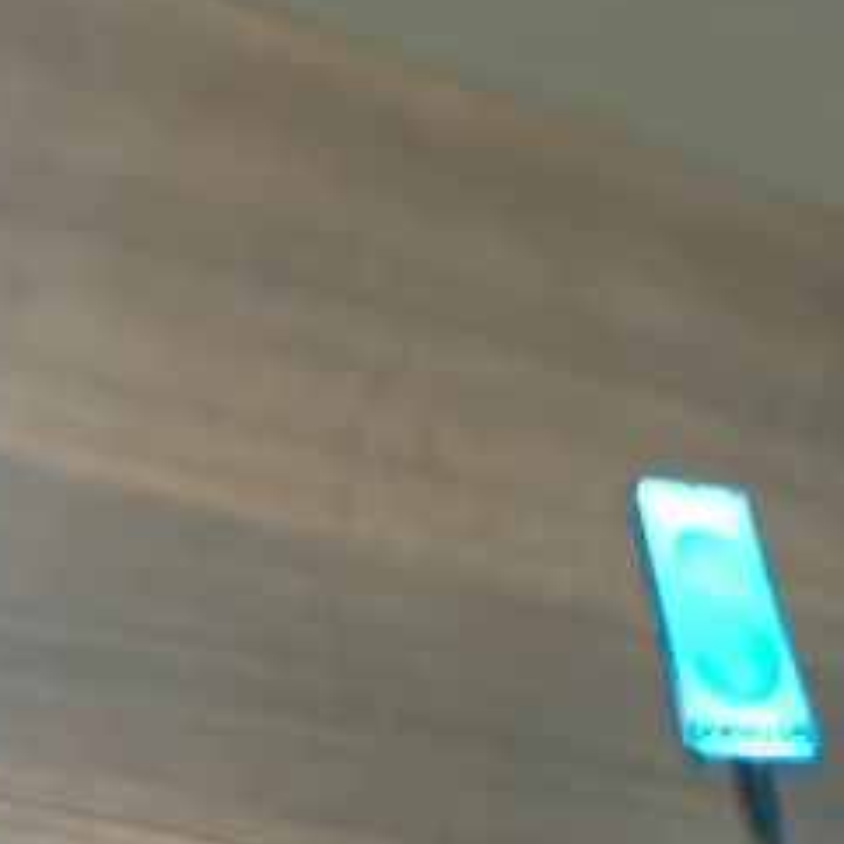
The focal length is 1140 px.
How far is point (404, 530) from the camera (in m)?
0.52
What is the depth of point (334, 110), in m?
0.70
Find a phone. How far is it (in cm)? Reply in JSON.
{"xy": [730, 649], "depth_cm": 53.7}
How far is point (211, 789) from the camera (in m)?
0.41
